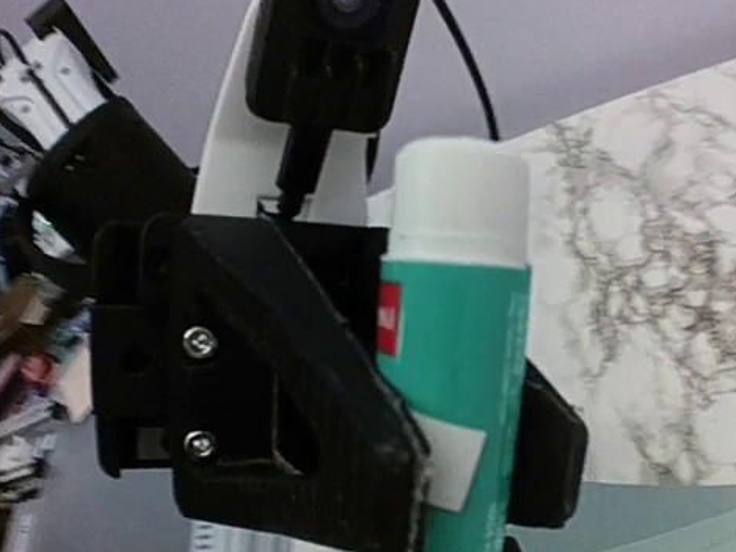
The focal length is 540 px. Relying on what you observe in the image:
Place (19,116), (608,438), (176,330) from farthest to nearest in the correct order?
(608,438) → (19,116) → (176,330)

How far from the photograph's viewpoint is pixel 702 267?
0.41m

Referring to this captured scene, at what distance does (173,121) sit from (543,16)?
0.50 meters

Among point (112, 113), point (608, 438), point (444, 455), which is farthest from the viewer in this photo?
point (608, 438)

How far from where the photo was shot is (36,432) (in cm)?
78.9

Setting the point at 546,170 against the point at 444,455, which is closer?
the point at 444,455

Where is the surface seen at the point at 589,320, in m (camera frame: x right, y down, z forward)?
(0.189, 0.037, 0.436)

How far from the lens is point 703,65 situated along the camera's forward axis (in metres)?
0.63

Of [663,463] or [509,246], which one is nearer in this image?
[509,246]

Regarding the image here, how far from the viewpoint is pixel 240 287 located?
89 mm

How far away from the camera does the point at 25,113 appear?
0.923ft

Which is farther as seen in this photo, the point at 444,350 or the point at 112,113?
the point at 112,113

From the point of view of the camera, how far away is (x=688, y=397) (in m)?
0.35

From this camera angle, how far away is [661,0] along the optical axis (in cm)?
57.3

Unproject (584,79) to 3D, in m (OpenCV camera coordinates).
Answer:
(0.286, -0.268, 0.656)

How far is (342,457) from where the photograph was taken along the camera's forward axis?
6.5 centimetres

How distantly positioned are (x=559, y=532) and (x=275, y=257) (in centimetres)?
33.3

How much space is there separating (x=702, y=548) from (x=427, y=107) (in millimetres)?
589

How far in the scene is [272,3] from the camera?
0.11m

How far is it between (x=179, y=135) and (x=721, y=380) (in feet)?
2.29

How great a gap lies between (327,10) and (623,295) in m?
0.40

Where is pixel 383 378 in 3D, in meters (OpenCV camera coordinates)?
(0.002, 0.013, 0.067)

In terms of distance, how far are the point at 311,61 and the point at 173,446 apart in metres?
0.09
